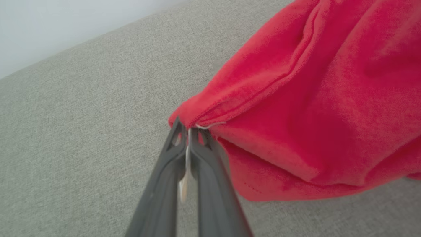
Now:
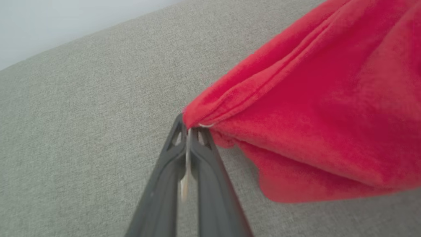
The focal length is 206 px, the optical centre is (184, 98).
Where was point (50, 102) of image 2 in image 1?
[30, 118]
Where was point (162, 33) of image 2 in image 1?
[138, 45]
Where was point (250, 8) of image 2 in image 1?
[222, 16]
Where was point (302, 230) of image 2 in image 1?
[265, 232]
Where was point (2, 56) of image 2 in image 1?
out of view
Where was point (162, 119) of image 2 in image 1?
[136, 130]
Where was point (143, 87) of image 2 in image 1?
[118, 100]
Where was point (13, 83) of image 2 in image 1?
out of view
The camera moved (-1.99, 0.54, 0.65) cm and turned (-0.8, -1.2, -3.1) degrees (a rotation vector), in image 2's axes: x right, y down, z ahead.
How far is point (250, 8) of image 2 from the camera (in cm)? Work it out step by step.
Same point in image 1: (222, 16)
Lens distortion: small
Corrected for the turn = (222, 16) rotated by (0.8, 1.2, 3.1) degrees = (231, 15)
Parallax in x = 231 - 250 = -19 px
Pixels from centre = 231 - 184 = 47 px
Depth = (focal length * move right - pixels from centre * move ahead) / parallax = (206 * (-1.99) - 47 * 0.65) / (-19) = (-409.94 - 30.55) / (-19) = -440.49 / (-19) = 23.2 cm
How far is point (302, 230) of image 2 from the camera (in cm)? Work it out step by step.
Same point in image 1: (265, 232)
Lens distortion: too large to triangulate
Depth by eye ~ 11.1 cm
